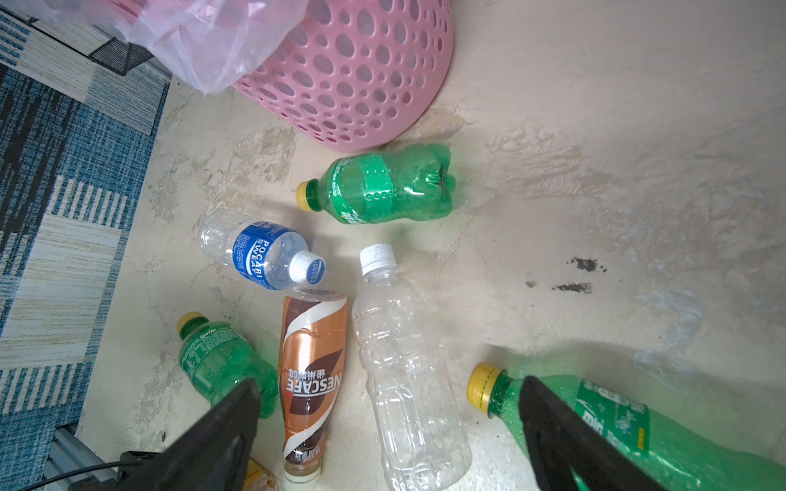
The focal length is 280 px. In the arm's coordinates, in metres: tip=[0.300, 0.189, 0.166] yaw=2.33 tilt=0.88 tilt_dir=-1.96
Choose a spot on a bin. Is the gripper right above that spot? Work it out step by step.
Bin: at (353, 85)
Where the gripper would land: (469, 363)
Gap right in the image ~ -0.050 m
Gap up in the image ~ 0.193 m
Image right, in the arm's axes = (cos(yaw), sin(yaw)) = (cos(2.33), sin(2.33)) = (-0.688, 0.725)
Image up, in the arm's axes = (-sin(yaw), cos(yaw)) = (-0.725, -0.688)
Move = gap right * image right + gap up * image up = -0.050 * (-0.688, 0.725) + 0.193 * (-0.725, -0.688) = (-0.106, -0.169) m
New position = tip + move = (0.300, 0.189) + (-0.106, -0.169) = (0.194, 0.020) m
Distance to move = sqrt((-0.106)**2 + (-0.169)**2) = 0.199 m
Lined up (within 0.02 m)? 0.199 >= 0.02, so no
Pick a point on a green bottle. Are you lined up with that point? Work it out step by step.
Green bottle: at (383, 187)
Where the gripper would land: (469, 363)
Gap right in the image ~ -0.045 m
Gap up in the image ~ 0.128 m
Image right, in the arm's axes = (cos(yaw), sin(yaw)) = (cos(2.33), sin(2.33)) = (-0.688, 0.725)
Image up, in the arm's axes = (-sin(yaw), cos(yaw)) = (-0.725, -0.688)
Move = gap right * image right + gap up * image up = -0.045 * (-0.688, 0.725) + 0.128 * (-0.725, -0.688) = (-0.062, -0.121) m
New position = tip + move = (0.300, 0.189) + (-0.062, -0.121) = (0.238, 0.068) m
Distance to move = sqrt((-0.062)**2 + (-0.121)**2) = 0.136 m
Lined up (within 0.02 m)? 0.136 >= 0.02, so no
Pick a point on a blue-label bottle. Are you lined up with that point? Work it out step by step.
Blue-label bottle: at (259, 251)
Where the gripper would land: (469, 363)
Gap right in the image ~ -0.176 m
Gap up in the image ~ 0.094 m
Image right, in the arm's axes = (cos(yaw), sin(yaw)) = (cos(2.33), sin(2.33)) = (-0.688, 0.725)
Image up, in the arm's axes = (-sin(yaw), cos(yaw)) = (-0.725, -0.688)
Move = gap right * image right + gap up * image up = -0.176 * (-0.688, 0.725) + 0.094 * (-0.725, -0.688) = (0.053, -0.192) m
New position = tip + move = (0.300, 0.189) + (0.053, -0.192) = (0.353, -0.003) m
Distance to move = sqrt(0.053**2 + (-0.192)**2) = 0.199 m
Lined up (within 0.02 m)? 0.199 >= 0.02, so no
